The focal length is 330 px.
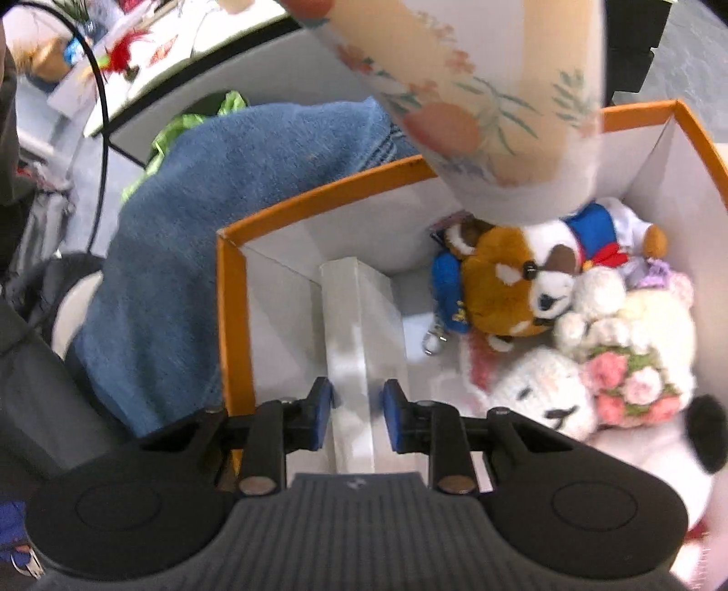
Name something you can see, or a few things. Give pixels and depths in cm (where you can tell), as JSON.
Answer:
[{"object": "white rectangular block", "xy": [360, 328]}, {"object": "jeans-clad leg", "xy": [219, 218], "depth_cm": 16.9}, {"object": "floral paper cup", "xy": [478, 105]}]

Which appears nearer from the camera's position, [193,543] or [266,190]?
[193,543]

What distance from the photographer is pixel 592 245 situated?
0.139 meters

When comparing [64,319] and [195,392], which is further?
[64,319]

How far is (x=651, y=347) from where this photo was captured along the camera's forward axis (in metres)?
0.105

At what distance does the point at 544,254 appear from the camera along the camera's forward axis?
0.451 ft

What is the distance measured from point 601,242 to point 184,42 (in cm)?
54.8

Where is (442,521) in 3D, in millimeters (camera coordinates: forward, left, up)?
(46, -14, -35)

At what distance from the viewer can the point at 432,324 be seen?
0.193m

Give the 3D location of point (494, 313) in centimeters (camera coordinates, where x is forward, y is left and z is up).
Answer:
(14.9, -6.2, -0.5)

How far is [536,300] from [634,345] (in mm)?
51

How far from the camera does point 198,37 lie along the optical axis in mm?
338

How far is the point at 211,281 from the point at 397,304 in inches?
4.11

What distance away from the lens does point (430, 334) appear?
192mm

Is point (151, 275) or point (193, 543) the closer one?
point (193, 543)

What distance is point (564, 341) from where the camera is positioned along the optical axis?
0.139 m

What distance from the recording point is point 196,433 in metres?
0.073

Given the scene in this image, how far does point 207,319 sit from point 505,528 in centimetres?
16.9
